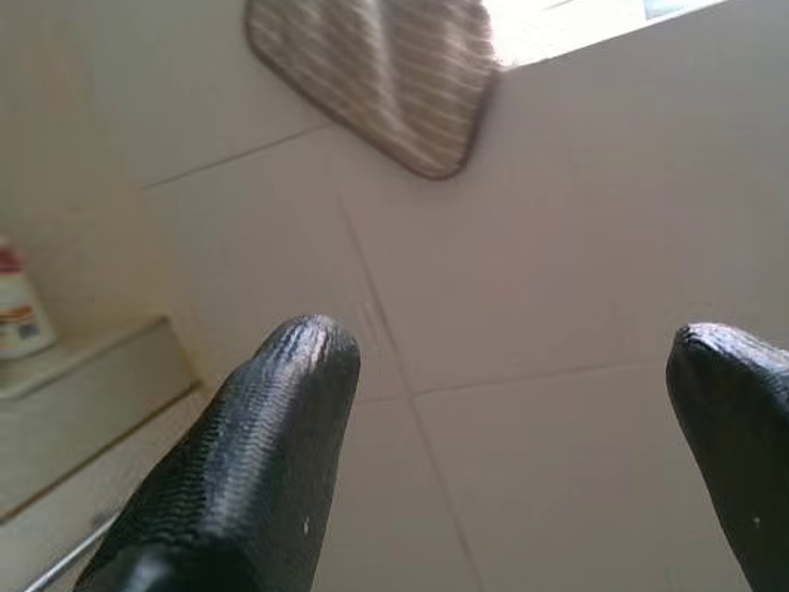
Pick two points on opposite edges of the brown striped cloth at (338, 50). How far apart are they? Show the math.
Physical span ≈ 17.5 cm
Edge pixels: (254, 50), (493, 50)
Span in pixels = 493 - 254 = 239 px
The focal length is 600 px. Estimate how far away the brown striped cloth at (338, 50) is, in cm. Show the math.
Distance from the camera = focal length · physical span / span in pixels = 600 · 17.5 / 239 = 43.9 cm
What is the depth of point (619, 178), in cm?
41.6
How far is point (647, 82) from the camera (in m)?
0.391
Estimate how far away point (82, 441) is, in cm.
48.8
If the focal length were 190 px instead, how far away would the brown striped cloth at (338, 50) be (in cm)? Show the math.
Distance from the camera = focal length · physical span / span in pixels = 190 · 17.5 / 239 = 13.9 cm
